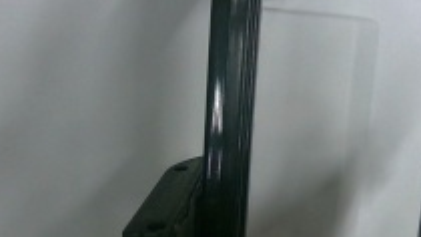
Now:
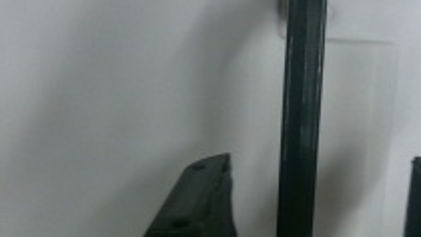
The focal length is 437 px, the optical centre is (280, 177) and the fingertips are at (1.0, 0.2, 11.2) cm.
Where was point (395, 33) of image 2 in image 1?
[375, 9]
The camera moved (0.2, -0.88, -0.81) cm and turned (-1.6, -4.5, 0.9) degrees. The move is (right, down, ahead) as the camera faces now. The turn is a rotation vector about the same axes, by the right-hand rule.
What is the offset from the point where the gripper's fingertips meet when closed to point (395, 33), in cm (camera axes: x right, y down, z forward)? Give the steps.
In image 1: (375, 9)
Lens distortion: small
Corrected for the turn = (375, 9) rotated by (1.6, 4.5, -0.9) degrees = (410, -11)
Parallax in y = -11 - 33 = -44 px
Pixels from centre = -11 - 177 = -188 px
Depth = (focal length · move down - pixels from centre · move ahead) / parallax = (437 · (-0.88) - (-188) · (-0.81)) / (-44) = (-384.56 - 152.28) / (-44) = -536.84 / (-44) = 12.2 cm
Right of the camera = (x - centre x) · depth / focal length = (395 - 280) · 12.2 / 437 = 3.2 cm
Down from the camera = (y - centre y) · depth / focal length = (33 - 177) · 12.2 / 437 = -4.0 cm
From the fingertips = (right, down, depth) - fingertips = (3.2, -4.0, 12.2) - (1.0, 0.2, 11.2) = (2.2, -4.2, 1.0) cm
If I closed now, would that point be between the fingertips? no
